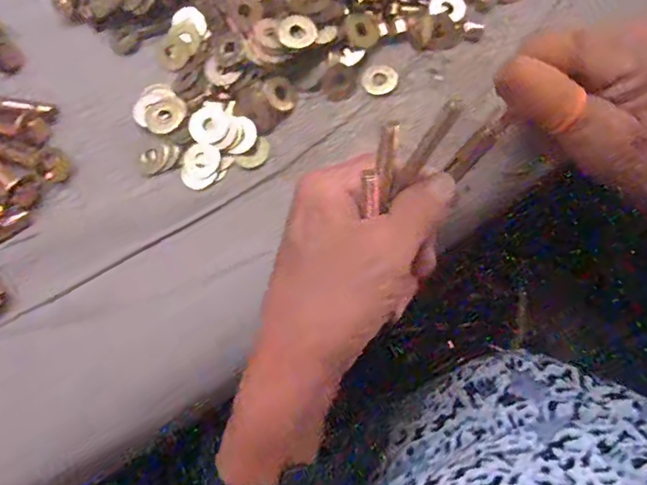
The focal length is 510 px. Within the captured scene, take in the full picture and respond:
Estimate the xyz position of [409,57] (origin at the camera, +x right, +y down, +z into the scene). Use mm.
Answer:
(51, -109, 284)

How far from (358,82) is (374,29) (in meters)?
0.033

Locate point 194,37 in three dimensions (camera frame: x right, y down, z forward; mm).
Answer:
(-77, -125, 299)

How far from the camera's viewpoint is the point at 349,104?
286 mm

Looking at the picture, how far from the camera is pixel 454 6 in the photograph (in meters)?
0.279

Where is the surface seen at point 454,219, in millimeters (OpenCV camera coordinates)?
(74, -14, 281)

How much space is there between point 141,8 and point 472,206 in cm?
22.8

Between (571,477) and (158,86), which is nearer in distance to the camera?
(571,477)

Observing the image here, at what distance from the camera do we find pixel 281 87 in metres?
0.282

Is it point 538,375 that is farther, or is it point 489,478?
point 538,375

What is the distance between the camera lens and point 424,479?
0.864 ft

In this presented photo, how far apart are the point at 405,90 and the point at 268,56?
0.262ft

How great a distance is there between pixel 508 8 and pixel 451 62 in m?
0.051

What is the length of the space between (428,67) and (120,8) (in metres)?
0.189

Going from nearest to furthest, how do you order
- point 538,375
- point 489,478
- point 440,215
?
1. point 440,215
2. point 489,478
3. point 538,375

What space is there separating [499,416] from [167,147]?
0.813 ft

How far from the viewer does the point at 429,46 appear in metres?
0.282

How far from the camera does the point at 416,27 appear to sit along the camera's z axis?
0.283m

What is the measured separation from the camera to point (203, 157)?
0.285 m

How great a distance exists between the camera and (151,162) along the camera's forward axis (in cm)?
29.0

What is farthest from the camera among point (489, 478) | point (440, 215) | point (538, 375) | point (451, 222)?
point (538, 375)

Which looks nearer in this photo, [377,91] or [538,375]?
[377,91]

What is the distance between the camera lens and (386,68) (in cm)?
28.4
